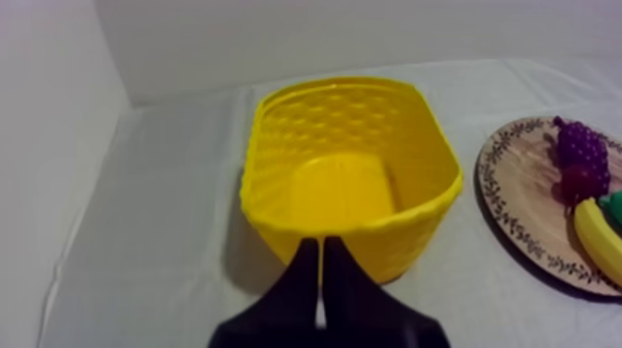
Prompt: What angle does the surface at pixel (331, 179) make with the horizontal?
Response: about 2°

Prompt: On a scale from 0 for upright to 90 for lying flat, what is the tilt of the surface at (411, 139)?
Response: about 12°

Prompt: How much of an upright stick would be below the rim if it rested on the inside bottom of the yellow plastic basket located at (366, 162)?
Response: about 112 mm

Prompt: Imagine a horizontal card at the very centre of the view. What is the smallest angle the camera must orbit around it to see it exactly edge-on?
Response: about 43°

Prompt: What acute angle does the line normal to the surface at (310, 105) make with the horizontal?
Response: about 3°

